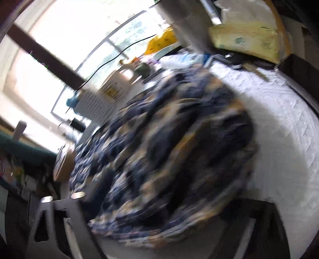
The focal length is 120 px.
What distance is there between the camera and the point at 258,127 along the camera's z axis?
0.09 meters

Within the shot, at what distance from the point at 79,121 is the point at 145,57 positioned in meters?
0.34

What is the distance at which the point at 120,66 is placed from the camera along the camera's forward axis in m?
0.33

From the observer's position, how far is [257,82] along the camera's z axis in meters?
0.11

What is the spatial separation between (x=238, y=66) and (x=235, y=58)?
0.01 metres

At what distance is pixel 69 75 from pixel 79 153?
31.5cm

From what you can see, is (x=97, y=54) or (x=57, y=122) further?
(x=57, y=122)

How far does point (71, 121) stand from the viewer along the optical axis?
1.296 ft

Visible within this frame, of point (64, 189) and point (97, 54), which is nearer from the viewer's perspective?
point (64, 189)

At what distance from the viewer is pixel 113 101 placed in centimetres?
37.8

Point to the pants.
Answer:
(169, 139)

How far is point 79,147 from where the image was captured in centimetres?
38.8

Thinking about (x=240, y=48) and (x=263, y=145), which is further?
(x=240, y=48)

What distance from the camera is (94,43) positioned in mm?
1214

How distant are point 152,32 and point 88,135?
6.263 feet

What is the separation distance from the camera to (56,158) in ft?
1.50

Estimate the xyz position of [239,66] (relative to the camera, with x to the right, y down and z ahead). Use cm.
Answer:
(12.4, -10.7, 13.2)

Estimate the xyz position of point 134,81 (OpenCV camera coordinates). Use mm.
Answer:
(-79, -183, 371)
